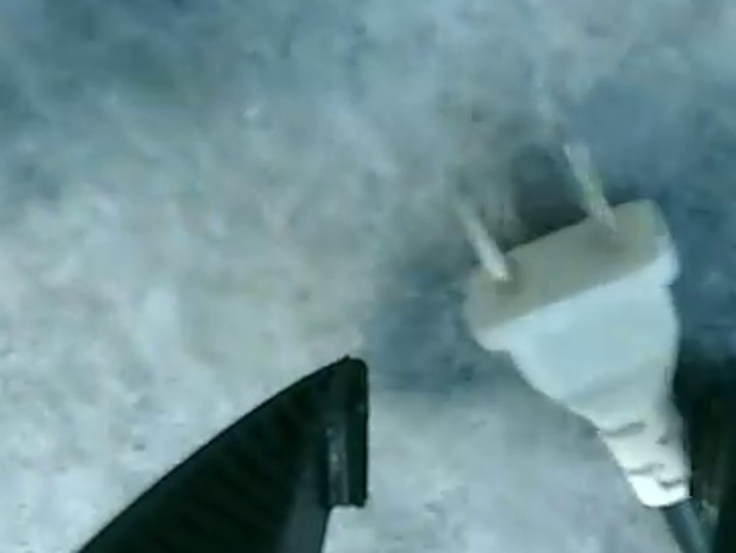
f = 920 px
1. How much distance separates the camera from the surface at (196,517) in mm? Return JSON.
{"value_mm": 97}
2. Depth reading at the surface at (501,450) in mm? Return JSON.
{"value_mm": 145}
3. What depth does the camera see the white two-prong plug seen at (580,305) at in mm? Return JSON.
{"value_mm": 110}
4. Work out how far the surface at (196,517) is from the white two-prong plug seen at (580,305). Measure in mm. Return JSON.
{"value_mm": 49}
